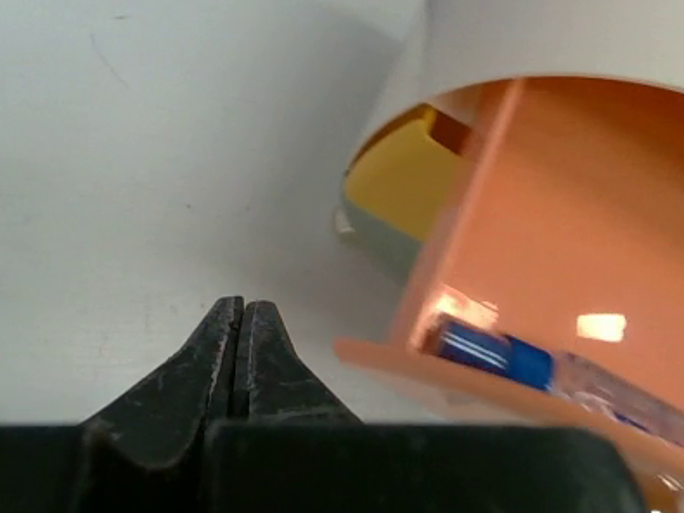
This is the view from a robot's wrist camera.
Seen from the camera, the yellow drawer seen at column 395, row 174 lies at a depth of 31 centimetres.
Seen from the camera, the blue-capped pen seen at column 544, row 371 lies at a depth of 24 centimetres.
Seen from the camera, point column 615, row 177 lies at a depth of 29 centimetres.
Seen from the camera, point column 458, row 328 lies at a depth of 23 centimetres.
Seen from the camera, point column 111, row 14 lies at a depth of 41 centimetres.
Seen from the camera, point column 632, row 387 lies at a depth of 26 centimetres.
